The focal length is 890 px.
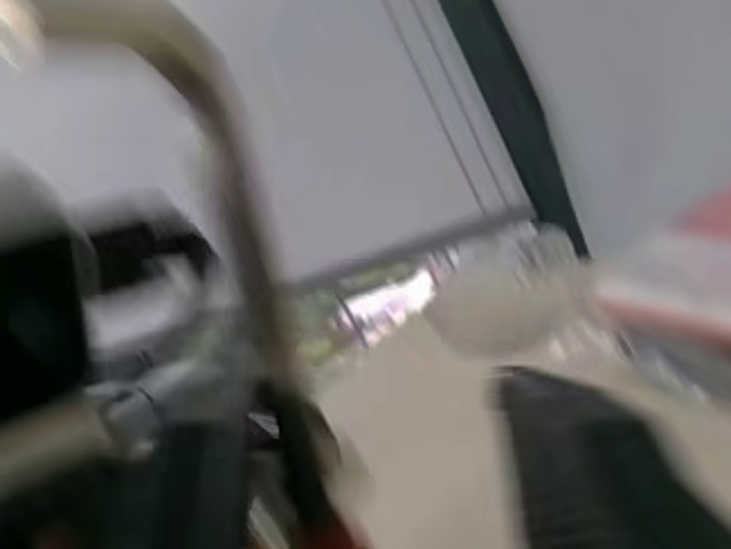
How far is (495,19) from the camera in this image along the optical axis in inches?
40.58

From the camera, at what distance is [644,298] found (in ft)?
1.55

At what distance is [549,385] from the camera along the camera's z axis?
3.63 inches

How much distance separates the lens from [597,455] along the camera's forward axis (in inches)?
3.07

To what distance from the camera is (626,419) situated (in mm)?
84

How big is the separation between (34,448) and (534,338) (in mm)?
502

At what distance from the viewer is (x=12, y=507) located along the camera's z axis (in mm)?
158

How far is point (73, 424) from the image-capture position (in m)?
0.16

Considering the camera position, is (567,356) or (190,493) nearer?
(190,493)

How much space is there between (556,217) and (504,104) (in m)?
0.14

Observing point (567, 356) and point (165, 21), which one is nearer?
point (165, 21)

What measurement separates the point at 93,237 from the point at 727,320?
12.75 inches

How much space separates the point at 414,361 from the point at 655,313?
29.8 cm

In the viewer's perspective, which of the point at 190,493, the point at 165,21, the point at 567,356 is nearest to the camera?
the point at 190,493

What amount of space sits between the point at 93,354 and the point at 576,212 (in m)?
0.96

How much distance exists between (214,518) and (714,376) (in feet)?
1.34

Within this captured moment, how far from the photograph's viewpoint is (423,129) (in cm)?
112.9

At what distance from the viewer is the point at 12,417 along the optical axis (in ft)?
0.50

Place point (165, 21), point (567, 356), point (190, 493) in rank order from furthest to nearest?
point (567, 356)
point (165, 21)
point (190, 493)

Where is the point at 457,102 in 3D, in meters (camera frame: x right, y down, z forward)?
(0.107, -0.201, 1.090)

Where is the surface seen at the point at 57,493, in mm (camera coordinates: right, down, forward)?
(-59, 42, 163)

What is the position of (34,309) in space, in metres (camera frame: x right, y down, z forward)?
(-0.058, 0.006, 0.151)
